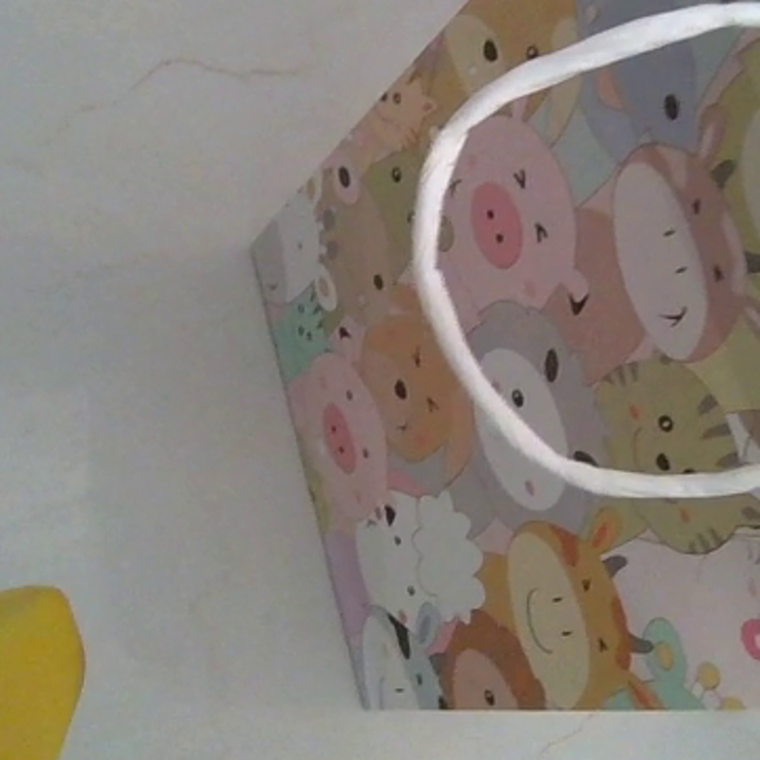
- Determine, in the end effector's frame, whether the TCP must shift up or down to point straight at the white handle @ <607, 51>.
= up
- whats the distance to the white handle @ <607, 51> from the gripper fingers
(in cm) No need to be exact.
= 10
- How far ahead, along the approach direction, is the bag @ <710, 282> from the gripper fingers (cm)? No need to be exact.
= 11
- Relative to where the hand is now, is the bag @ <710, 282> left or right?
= right
